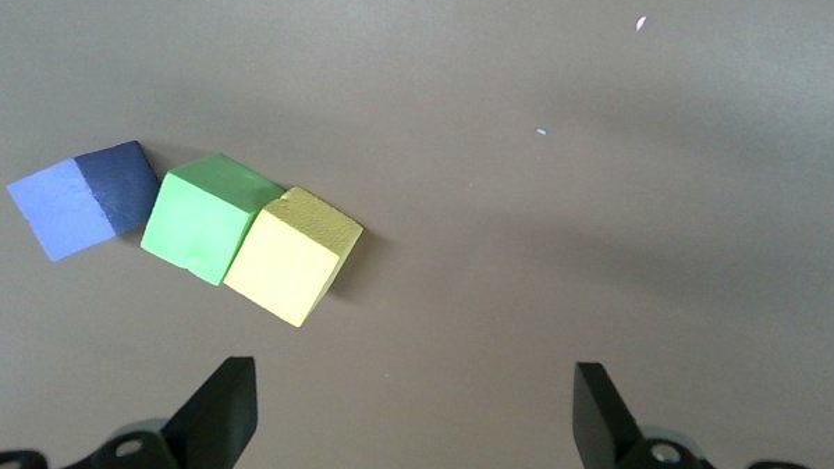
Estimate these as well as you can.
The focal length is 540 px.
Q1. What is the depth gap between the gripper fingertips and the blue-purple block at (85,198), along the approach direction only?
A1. 0.196 meters

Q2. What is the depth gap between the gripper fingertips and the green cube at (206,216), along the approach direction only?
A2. 0.187 meters

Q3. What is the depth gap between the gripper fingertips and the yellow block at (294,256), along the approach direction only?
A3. 0.185 meters

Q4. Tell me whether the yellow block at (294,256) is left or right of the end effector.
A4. left

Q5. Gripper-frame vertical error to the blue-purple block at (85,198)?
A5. up by 0.037 meters

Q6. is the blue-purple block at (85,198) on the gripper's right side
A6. nope

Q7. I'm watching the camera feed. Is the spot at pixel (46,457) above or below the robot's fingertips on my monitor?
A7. below

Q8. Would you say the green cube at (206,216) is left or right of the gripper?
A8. left

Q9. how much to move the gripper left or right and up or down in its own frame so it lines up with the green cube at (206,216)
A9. left by 0.147 meters, then up by 0.026 meters

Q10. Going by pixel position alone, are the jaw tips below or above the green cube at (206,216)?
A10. below

